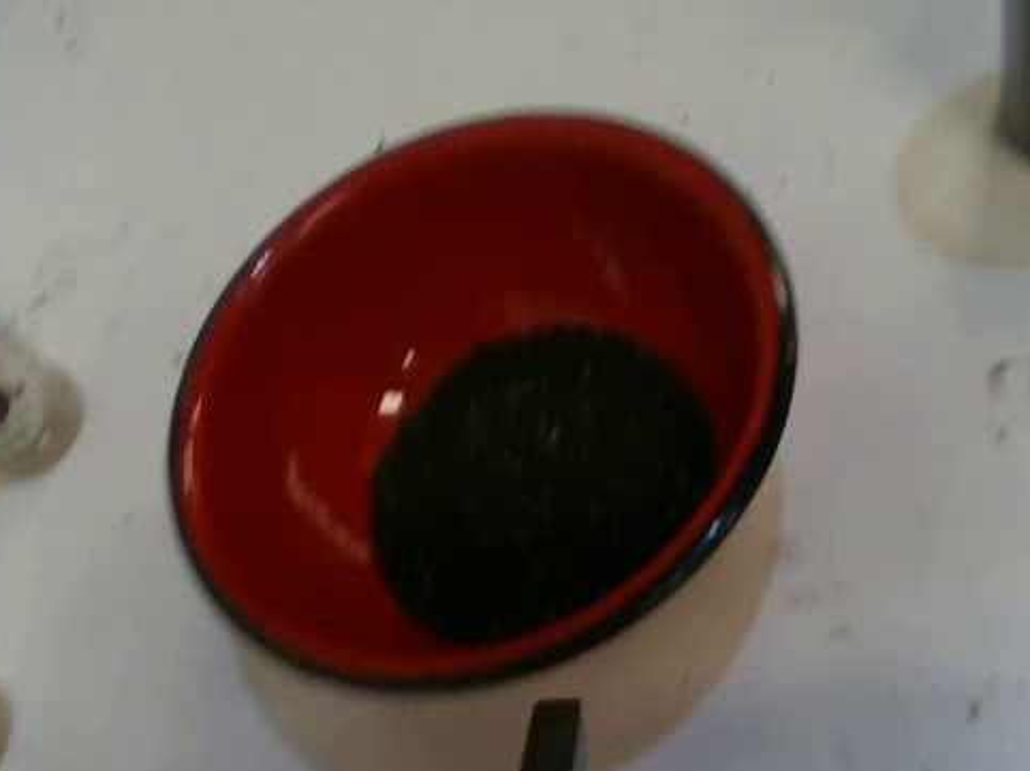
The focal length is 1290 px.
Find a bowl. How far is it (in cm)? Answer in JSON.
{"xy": [484, 406], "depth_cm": 36.2}
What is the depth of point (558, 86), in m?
0.426
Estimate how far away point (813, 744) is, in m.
0.308
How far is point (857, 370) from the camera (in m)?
0.349
